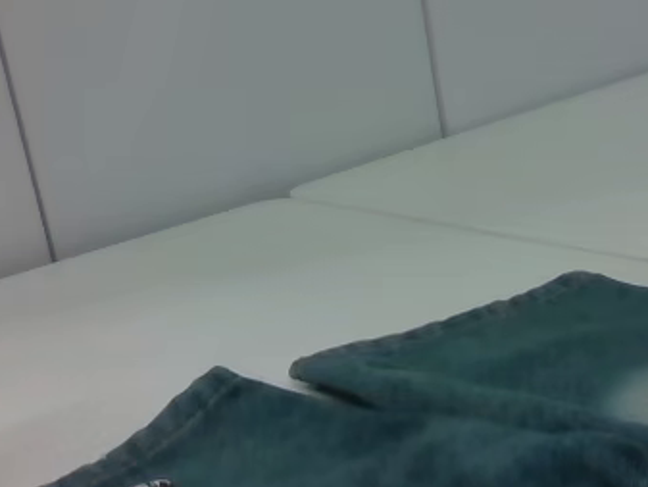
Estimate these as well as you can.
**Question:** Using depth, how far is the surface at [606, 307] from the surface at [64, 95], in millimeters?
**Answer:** 499 millimetres

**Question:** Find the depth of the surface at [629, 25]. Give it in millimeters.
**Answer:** 1197 millimetres

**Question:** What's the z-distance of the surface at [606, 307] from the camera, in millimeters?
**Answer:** 596 millimetres

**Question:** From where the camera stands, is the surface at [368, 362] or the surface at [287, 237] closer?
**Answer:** The surface at [368, 362]

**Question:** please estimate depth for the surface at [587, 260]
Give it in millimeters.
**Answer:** 689 millimetres

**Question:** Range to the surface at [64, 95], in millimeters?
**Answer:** 920 millimetres

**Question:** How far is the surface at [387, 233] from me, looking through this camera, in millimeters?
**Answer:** 826 millimetres

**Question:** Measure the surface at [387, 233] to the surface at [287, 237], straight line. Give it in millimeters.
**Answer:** 82 millimetres

